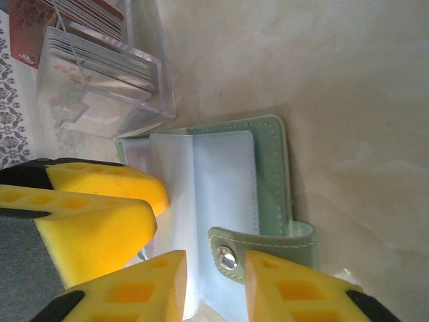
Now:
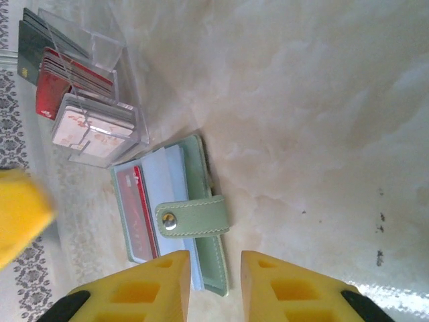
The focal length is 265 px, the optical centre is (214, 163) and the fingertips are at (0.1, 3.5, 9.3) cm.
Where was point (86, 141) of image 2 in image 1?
[84, 106]
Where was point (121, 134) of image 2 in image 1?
[134, 98]
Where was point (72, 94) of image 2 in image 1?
[59, 30]
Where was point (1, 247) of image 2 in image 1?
out of view
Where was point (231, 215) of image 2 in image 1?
[325, 260]
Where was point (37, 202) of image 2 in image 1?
out of view
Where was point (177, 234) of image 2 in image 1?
[238, 277]
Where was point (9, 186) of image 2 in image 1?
out of view
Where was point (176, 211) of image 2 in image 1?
[238, 247]
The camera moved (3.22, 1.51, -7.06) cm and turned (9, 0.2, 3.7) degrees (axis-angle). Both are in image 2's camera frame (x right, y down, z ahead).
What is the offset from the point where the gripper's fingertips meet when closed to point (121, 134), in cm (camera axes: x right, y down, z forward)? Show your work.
Match in image 1: (134, 98)
Lens distortion: small
Corrected for the turn = (134, 98) rotated by (-9, -0.2, -3.7) degrees = (132, 146)
Parallax in y = 146 - 134 = 12 px
Pixels from centre = 146 - 163 = -17 px
Depth = (focal length × move down - pixels from centre × move ahead) / parallax = (265 × 1.51 - (-17) × (-7.06)) / 12 = (400.15 - 120.02) / 12 = 280.13 / 12 = 23.3 cm
Right of the camera = (x - centre x) × depth / focal length = (121 - 214) × 23.3 / 265 = -8.2 cm
Down from the camera = (y - centre y) × depth / focal length = (134 - 163) × 23.3 / 265 = -2.5 cm
From the fingertips = (right, down, depth) - fingertips = (-8.2, -2.5, 23.3) - (0.1, 3.5, 9.3) = (-8.3, -6.0, 14.0) cm
Would the fingertips close on that exact spot? no
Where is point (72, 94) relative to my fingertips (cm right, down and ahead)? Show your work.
Match in image 1: (59, 30)
Lens distortion: small
Corrected for the turn = (59, 30) rotated by (-9, -0.2, -3.7) degrees = (61, 88)
Parallax in x = 61 - 72 = -11 px
Pixels from centre = 61 - 214 = -153 px
Depth = (focal length × move right - pixels from centre × move ahead) / parallax = (265 × 3.22 - (-153) × (-7.06)) / (-11) = (853.3 - 1080.18) / (-11) = -226.88 / (-11) = 20.6 cm
Right of the camera ≈ -11.2 cm
Down from the camera ≈ -5.4 cm
From the fingertips = (right, down, depth) - fingertips = (-11.2, -5.4, 20.6) - (0.1, 3.5, 9.3) = (-11.3, -8.9, 11.3) cm
Would the fingertips close on that exact spot? no
